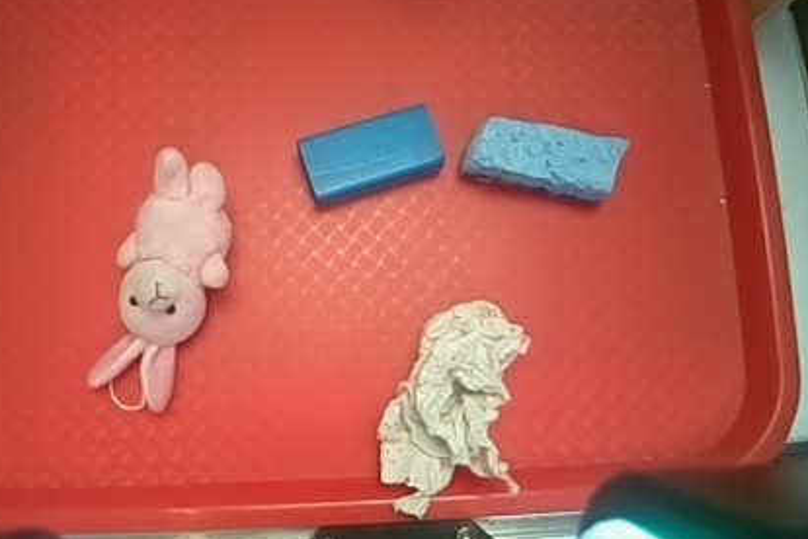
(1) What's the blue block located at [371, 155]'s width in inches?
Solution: Somewhere near 1.3 inches.
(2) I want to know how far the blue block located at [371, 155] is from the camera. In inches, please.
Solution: It's roughly 11.5 inches from the lens.
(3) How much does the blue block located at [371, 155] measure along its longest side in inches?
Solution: Best guess, 2.5 inches.
